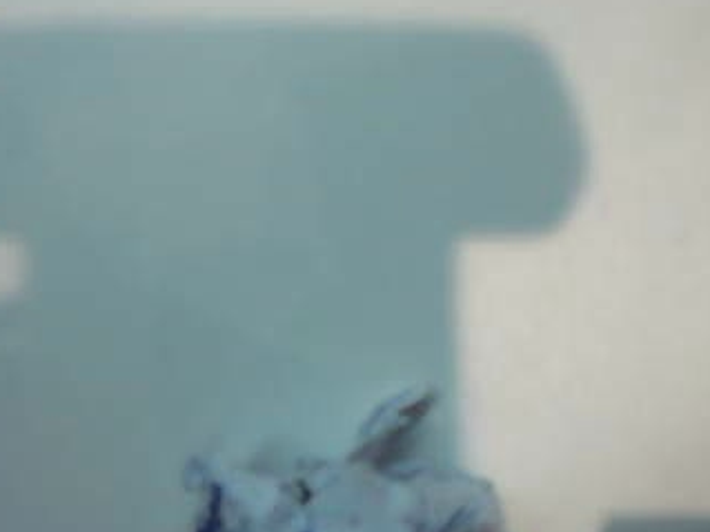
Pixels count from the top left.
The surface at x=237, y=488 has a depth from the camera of 11.4 centimetres.
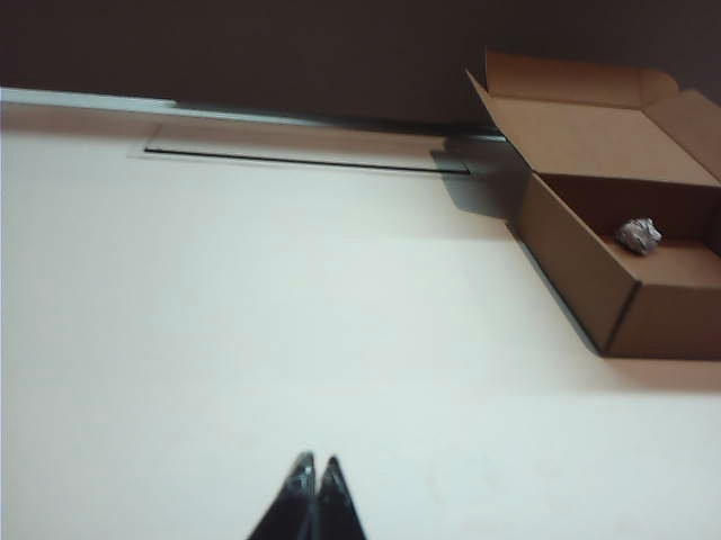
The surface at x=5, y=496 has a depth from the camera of 22.4 centimetres.
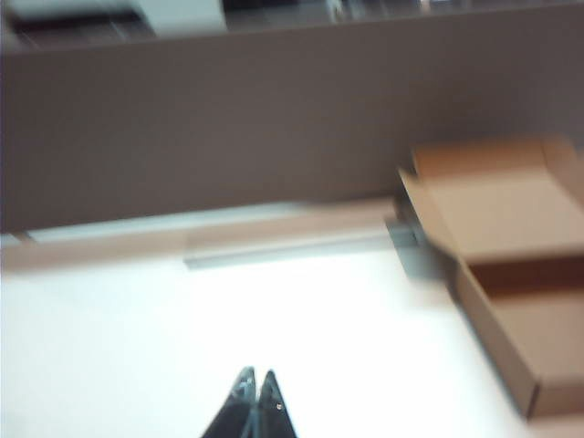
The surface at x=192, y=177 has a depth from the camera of 72.7 centimetres.
